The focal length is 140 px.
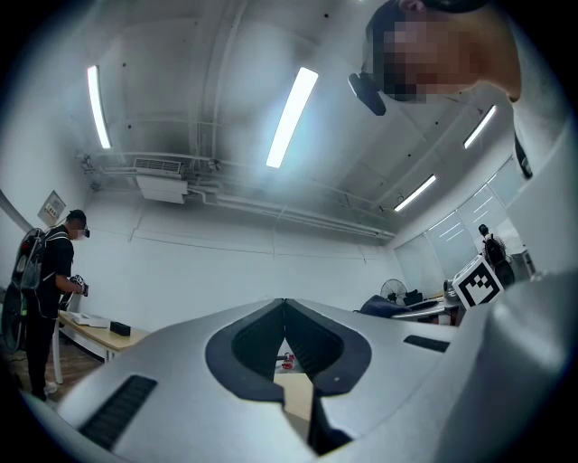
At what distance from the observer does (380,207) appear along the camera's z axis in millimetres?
2755

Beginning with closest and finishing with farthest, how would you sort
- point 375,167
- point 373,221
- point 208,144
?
point 208,144, point 375,167, point 373,221

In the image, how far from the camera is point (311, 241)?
2974 millimetres

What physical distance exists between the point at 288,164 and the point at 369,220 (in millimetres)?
3173

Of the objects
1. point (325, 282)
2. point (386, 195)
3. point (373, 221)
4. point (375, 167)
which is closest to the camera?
point (325, 282)

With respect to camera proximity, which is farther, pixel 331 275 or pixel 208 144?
pixel 331 275

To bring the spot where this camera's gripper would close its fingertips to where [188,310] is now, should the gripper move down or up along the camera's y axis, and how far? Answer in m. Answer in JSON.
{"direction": "down", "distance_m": 1.067}

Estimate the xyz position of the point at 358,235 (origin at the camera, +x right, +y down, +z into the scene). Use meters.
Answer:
(2.144, 0.133, 3.799)

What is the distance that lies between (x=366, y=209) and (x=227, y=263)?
417.4 cm

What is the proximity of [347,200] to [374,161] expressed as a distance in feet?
3.871

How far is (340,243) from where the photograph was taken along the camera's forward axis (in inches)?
129.22

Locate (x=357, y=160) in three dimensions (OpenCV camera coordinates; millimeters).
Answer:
(1572, -1595, 2672)

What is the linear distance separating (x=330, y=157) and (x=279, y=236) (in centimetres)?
199.4

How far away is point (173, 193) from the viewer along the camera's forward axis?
73.57 inches

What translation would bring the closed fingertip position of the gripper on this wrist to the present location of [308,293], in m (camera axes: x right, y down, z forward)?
(0.367, 1.063, 2.184)

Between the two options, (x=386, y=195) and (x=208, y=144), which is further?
(x=386, y=195)

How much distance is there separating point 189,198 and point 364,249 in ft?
14.877

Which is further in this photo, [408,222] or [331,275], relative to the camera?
[408,222]

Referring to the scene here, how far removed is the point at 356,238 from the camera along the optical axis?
366.4 centimetres

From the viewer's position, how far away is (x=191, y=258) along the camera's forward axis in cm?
190.8

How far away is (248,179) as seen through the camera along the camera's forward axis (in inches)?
98.38

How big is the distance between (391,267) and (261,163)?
4.592m

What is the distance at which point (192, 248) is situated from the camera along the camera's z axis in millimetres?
2000

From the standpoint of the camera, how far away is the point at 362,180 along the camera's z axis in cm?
315.8

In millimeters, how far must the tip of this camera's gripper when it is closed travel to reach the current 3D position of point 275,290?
2231

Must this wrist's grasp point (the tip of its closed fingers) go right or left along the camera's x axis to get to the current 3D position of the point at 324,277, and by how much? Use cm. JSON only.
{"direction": "right", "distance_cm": 73.7}

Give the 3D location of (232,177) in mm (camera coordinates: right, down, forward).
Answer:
(-975, -952, 2234)
